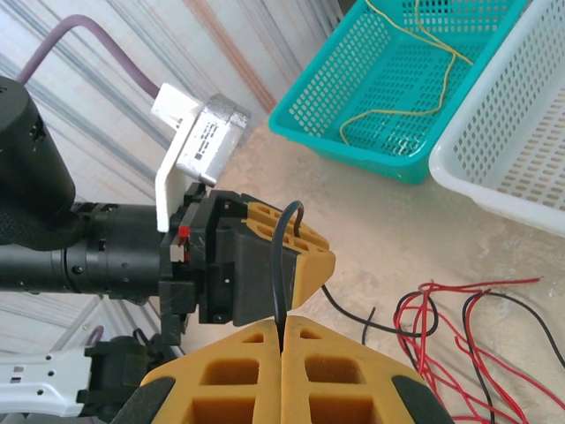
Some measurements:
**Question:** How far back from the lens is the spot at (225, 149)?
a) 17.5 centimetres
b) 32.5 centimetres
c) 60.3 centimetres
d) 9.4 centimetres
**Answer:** a

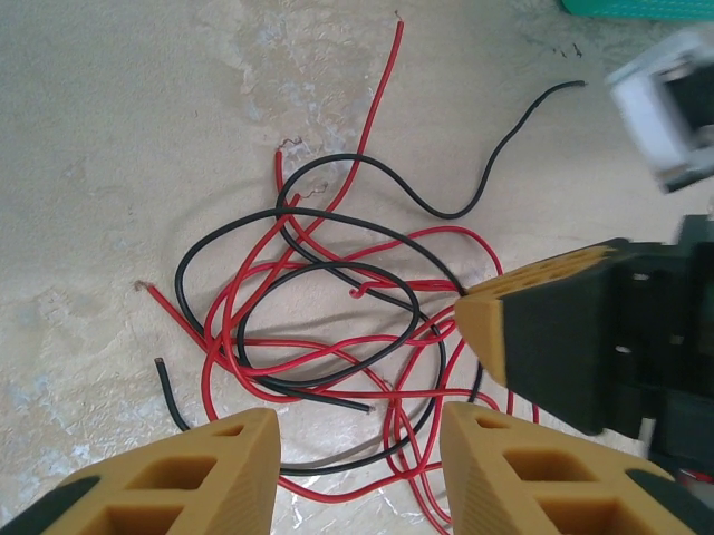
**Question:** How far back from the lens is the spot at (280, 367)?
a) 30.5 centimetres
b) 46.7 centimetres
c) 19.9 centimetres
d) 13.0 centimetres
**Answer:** c

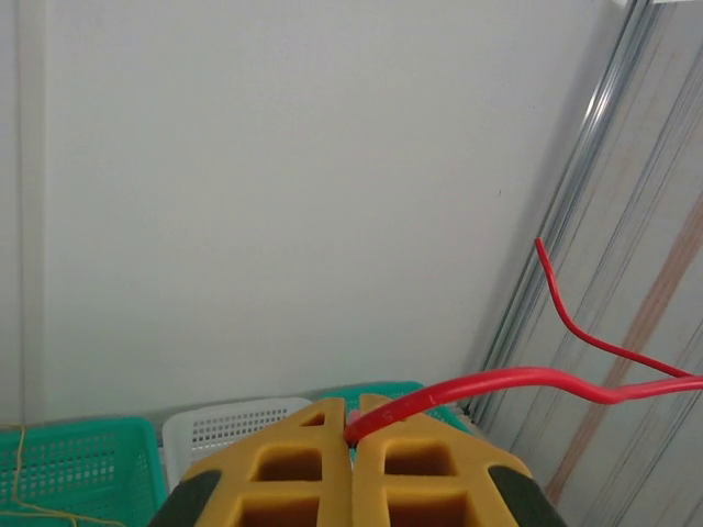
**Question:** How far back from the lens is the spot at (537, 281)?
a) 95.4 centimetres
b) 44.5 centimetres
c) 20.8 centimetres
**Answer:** a

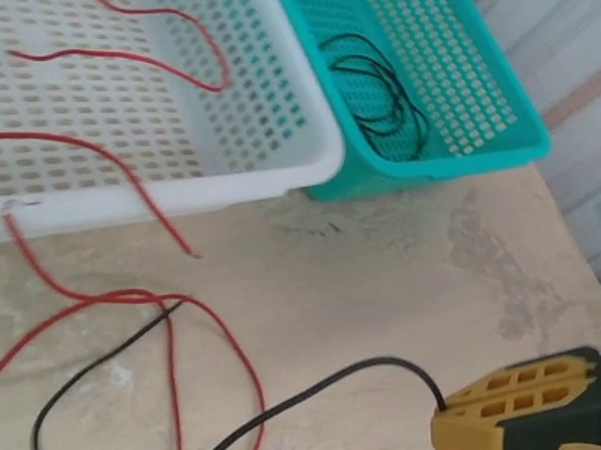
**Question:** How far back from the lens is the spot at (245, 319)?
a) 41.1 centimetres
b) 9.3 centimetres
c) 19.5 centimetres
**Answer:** a

